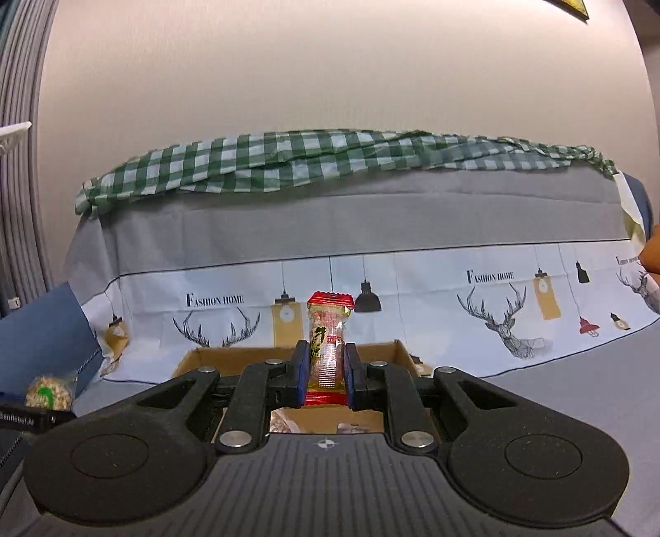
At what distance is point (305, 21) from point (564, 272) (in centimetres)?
97.5

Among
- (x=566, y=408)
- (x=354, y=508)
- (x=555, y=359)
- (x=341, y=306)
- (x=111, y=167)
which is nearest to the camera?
(x=354, y=508)

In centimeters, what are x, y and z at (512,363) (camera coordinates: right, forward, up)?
(35.0, 48.9, -16.2)

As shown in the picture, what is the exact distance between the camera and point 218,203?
0.606 meters

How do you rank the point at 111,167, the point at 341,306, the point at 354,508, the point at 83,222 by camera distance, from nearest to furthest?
the point at 354,508 → the point at 341,306 → the point at 83,222 → the point at 111,167

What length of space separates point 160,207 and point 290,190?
0.958 ft

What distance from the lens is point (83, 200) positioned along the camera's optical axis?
52.3cm

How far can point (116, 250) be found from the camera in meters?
0.581

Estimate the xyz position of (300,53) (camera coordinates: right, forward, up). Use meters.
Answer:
(-0.071, 0.673, 0.605)

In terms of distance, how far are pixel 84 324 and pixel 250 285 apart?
372 millimetres

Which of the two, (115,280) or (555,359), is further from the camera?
(115,280)

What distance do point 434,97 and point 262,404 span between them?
89.8cm

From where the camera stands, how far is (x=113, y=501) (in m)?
0.031

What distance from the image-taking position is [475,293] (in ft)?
2.026

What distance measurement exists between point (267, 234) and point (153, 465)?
59.5cm

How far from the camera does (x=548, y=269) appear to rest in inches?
24.60

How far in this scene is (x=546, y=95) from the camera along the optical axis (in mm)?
723

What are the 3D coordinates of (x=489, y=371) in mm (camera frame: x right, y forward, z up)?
(294, 481, -170)

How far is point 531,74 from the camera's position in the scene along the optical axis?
0.705 meters

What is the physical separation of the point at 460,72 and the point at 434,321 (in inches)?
28.60

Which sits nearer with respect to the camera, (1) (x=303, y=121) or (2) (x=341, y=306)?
(2) (x=341, y=306)

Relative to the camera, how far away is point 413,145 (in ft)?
2.053

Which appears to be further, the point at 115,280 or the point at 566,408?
the point at 115,280
